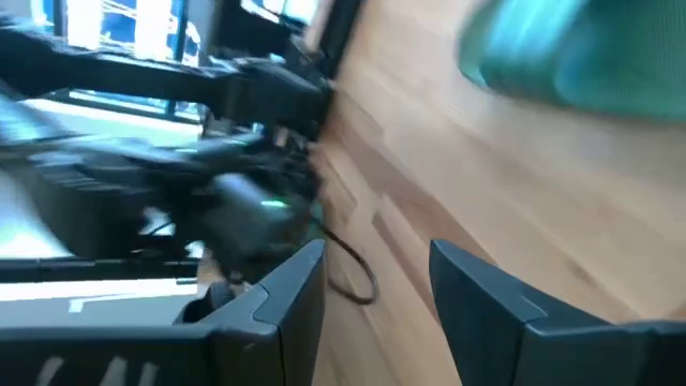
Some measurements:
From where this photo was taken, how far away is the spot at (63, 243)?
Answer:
~22 cm
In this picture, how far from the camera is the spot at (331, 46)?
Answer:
~53 cm
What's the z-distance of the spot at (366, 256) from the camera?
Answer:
~43 cm
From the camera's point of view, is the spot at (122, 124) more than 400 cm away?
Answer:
no
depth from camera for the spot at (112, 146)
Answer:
~22 cm
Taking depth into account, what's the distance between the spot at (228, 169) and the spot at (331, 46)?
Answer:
~33 cm
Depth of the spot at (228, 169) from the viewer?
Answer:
~28 cm
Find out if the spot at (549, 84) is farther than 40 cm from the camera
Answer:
no
